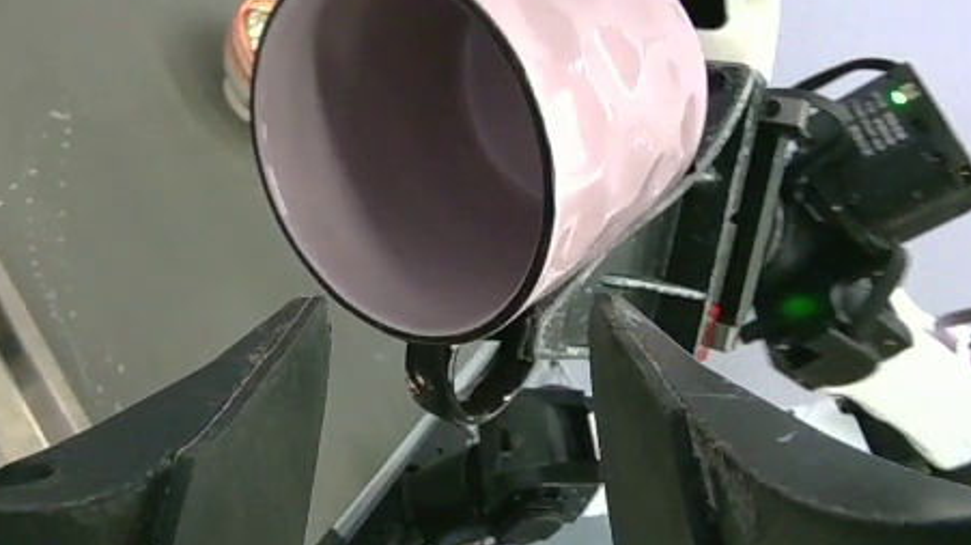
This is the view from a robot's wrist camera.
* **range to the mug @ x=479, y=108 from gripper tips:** 10 cm
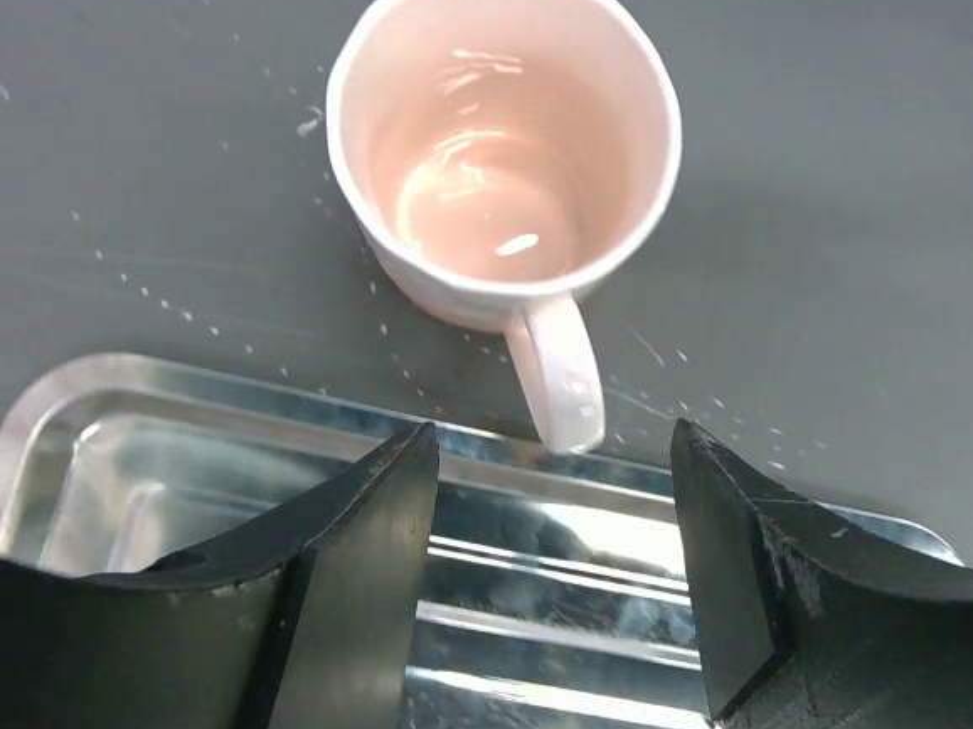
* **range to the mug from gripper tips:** 13 cm
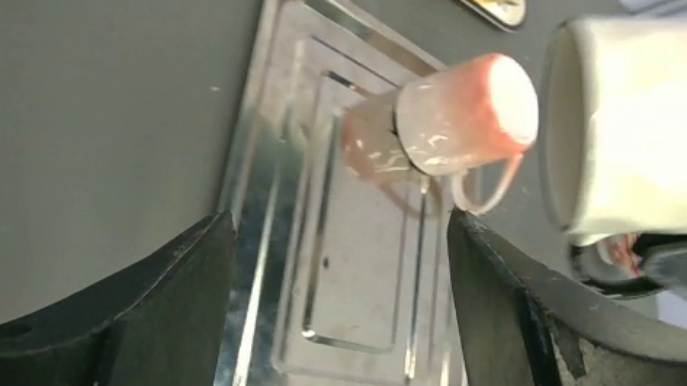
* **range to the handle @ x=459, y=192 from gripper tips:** 37 cm
